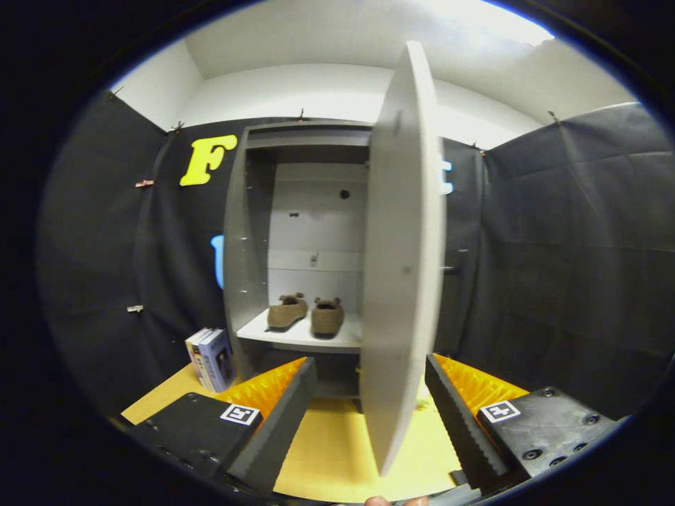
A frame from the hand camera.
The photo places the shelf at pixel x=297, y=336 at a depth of five hundred fifty-nine millimetres.
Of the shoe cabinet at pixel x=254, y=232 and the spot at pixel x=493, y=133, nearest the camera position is the shoe cabinet at pixel x=254, y=232.
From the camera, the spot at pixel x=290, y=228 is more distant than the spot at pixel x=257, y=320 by one hundred sixty-seven millimetres.
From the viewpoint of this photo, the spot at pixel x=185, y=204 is eight hundred seventy-nine millimetres away.
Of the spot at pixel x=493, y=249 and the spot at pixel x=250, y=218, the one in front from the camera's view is the spot at pixel x=250, y=218.
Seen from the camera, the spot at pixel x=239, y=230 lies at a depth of five hundred eighty-eight millimetres.
